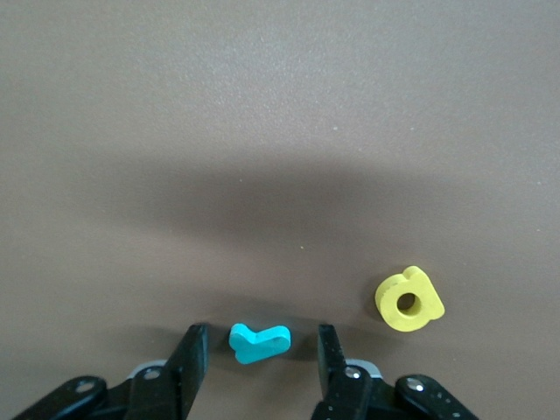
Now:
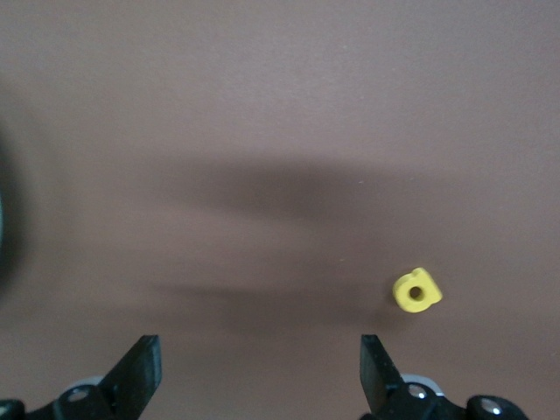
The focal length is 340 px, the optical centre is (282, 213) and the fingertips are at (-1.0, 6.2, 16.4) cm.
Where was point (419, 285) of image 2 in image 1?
[413, 291]
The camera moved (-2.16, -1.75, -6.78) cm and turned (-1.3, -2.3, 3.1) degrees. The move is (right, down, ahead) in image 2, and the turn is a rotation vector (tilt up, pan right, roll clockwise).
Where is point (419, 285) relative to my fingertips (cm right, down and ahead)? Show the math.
Same point in image 1: (413, 291)
Lens distortion: small
With the camera's turn undone = (413, 291) rotated by (1.3, 2.3, -3.1) degrees = (432, 277)
Shift in x = 432 - 419 = 13 px
Pixels from centre = 432 - 282 = 150 px
Depth = (focal length * move right - pixels from centre * move ahead) / shift = (340 * (-2.16) - 150 * (-6.78)) / 13 = (-734.4 - (-1017)) / 13 = 282.6 / 13 = 21.7 cm
Right of the camera = (x - centre x) * depth / focal length = (419 - 282) * 21.7 / 340 = 8.7 cm
Down from the camera = (y - centre y) * depth / focal length = (285 - 213) * 21.7 / 340 = 4.6 cm
Offset = (right, down, depth) - fingertips = (8.7, 4.6, 21.7) - (-1.0, 6.2, 16.4) = (9.7, -1.6, 5.3) cm
Between the fingers? no
